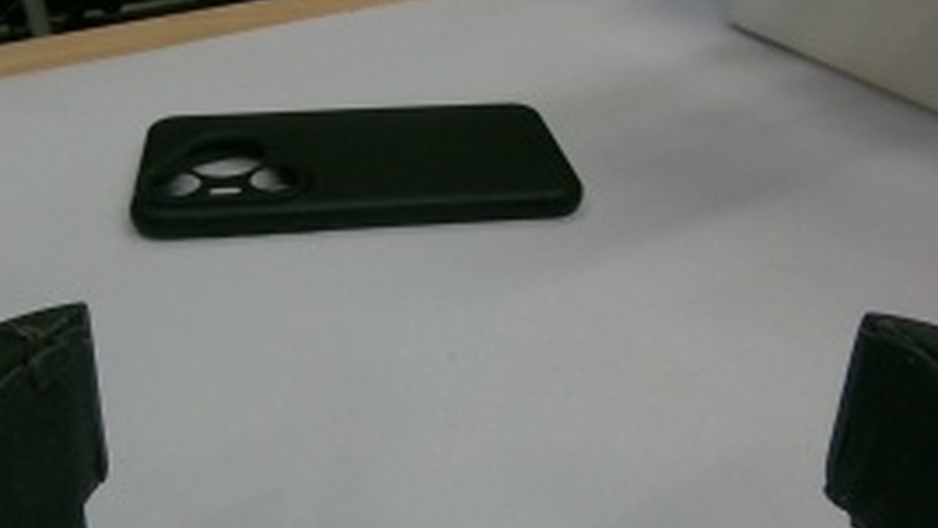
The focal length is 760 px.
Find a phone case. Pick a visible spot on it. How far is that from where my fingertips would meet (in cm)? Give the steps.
Where the fingertips would meet: pixel (460, 362), depth ≈ 11.4 cm
Phone case: pixel (309, 169), depth ≈ 28.5 cm
Ahead = object depth − fingertip depth = 28.5 − 11.4 = 17.1 cm
Right of the fingertips ≈ -4.2 cm
Down from the fingertips ≈ -6.1 cm
Total distance = √(ahead² + right² + down²) = √(17.1² + (-4.2)² + (-6.1)²) = 18.6 cm
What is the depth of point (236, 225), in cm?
26.6
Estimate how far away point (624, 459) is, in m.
0.200
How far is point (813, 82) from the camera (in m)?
0.386
